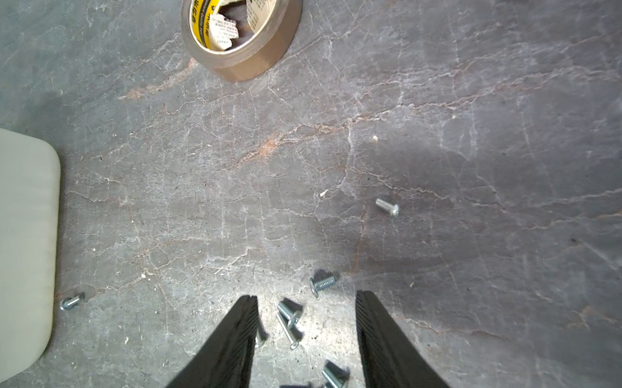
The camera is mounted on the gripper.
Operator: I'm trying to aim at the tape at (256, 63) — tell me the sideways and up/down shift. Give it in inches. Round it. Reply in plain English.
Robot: Lining up the fingers on the tape means moving them 2 in left and 4 in up.
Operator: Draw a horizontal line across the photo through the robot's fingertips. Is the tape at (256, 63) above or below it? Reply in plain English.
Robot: In the photo, the tape at (256, 63) is above the robot's fingertips.
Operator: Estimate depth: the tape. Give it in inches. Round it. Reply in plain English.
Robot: The distance from the camera to the tape is 6 in.
